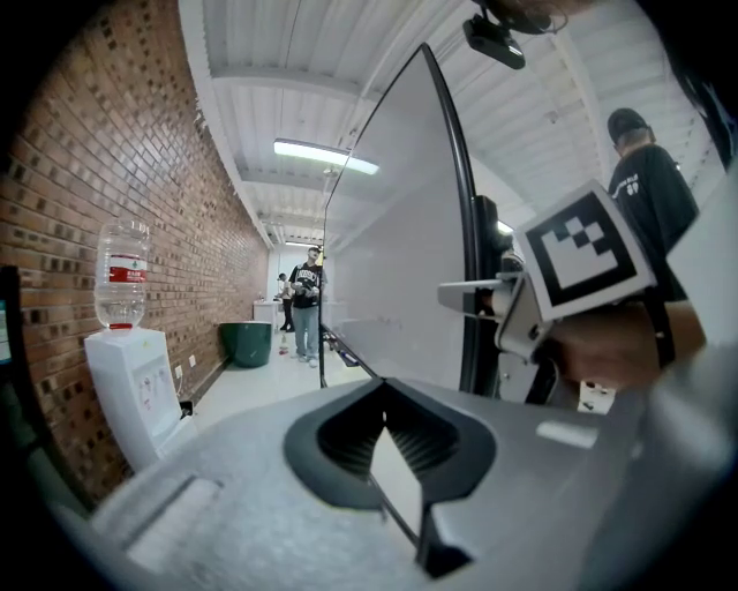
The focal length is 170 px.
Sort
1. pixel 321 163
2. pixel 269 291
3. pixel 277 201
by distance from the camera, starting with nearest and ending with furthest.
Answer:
pixel 321 163, pixel 277 201, pixel 269 291

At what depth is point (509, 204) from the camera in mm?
2272

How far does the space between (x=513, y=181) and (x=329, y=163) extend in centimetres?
249.9

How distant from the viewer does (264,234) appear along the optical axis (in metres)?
3.024

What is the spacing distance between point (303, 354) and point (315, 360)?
213mm

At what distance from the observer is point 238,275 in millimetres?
2010

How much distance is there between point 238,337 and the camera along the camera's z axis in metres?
1.507

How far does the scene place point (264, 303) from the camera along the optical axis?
2.805m

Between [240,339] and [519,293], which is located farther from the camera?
[240,339]

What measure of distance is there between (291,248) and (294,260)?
0.265 meters

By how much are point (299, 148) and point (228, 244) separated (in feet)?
4.422

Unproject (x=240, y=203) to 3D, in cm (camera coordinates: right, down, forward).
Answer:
(-175.0, -116.3, 179.4)

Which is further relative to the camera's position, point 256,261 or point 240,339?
point 256,261

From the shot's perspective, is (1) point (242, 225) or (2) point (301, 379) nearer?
(2) point (301, 379)

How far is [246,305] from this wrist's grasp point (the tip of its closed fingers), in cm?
304.7

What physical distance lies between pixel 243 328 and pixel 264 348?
344 mm

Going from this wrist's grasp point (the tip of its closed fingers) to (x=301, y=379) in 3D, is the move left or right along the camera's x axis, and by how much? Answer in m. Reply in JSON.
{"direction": "left", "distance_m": 0.758}

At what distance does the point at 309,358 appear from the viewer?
203.5 centimetres

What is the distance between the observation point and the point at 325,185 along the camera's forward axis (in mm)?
2007

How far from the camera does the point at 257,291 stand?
117.11 inches

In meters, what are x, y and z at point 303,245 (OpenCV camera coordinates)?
(-1.548, -1.040, 3.585)

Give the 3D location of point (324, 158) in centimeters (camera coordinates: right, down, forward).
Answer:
(-45.9, -123.4, 133.6)

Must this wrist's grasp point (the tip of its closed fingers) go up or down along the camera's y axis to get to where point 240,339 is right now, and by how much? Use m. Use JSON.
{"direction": "down", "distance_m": 0.441}

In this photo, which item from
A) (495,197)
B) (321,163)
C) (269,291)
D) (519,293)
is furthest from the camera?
(269,291)

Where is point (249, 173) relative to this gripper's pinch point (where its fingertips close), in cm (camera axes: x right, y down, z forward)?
(-167.1, -164.1, 164.3)

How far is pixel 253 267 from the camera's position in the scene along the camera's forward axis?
8.724 feet

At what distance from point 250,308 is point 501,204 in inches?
179.59
